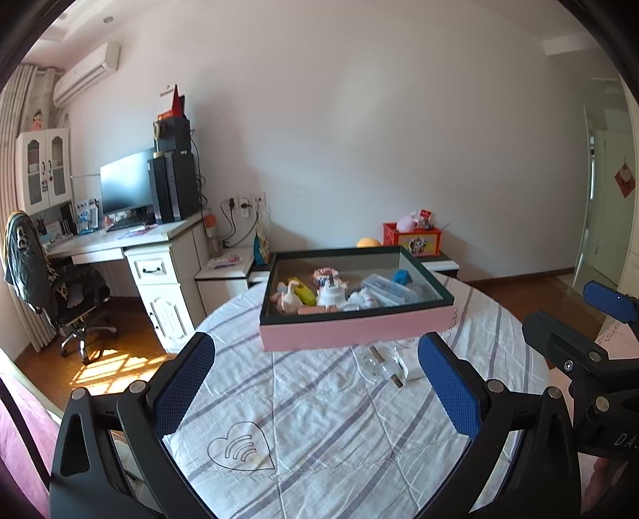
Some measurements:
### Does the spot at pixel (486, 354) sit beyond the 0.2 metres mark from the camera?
Yes.

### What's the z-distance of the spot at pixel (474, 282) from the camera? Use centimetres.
Roughly 170.0 centimetres.

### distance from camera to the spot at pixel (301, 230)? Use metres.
Roughly 1.512 metres.

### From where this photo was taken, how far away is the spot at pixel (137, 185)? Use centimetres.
Roughly 119.6 centimetres.

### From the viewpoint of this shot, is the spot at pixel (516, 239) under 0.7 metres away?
No.

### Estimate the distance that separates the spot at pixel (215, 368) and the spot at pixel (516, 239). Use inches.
Roughly 90.2 inches.

